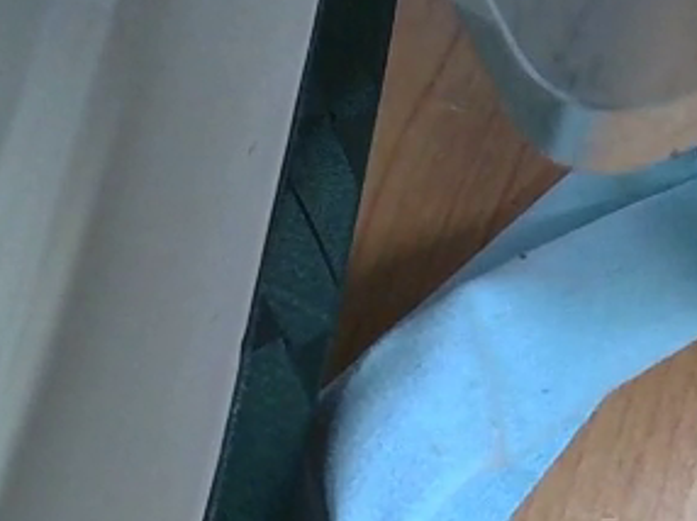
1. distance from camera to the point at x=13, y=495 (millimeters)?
130
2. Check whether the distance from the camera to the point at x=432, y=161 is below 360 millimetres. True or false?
True
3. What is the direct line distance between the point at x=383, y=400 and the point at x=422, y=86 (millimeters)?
64
